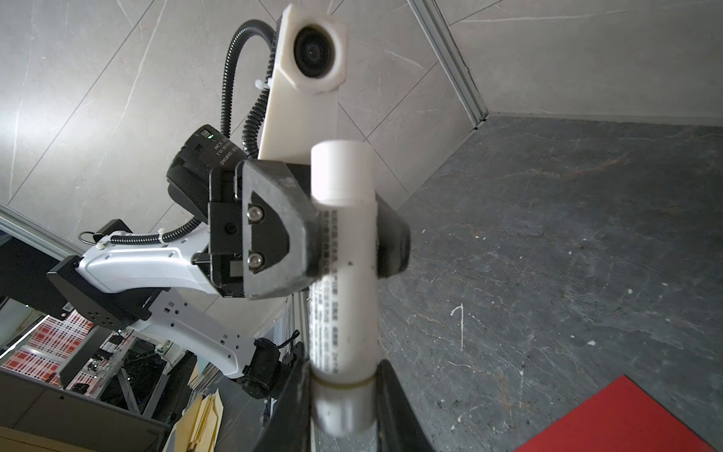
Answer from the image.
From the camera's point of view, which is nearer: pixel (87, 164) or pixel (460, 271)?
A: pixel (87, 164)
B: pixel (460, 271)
B
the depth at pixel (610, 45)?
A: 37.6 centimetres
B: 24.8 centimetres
A
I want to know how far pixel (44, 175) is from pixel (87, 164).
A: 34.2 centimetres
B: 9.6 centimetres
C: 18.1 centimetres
B
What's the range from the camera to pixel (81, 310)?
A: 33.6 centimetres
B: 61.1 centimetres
A
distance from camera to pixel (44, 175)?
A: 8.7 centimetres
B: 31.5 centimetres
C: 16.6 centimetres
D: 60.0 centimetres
D
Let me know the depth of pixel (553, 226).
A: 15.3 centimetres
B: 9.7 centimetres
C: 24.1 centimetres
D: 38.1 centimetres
D
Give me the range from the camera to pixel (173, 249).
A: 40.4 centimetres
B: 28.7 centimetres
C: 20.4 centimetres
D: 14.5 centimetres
B
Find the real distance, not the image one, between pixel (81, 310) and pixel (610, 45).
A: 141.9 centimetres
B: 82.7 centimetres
B
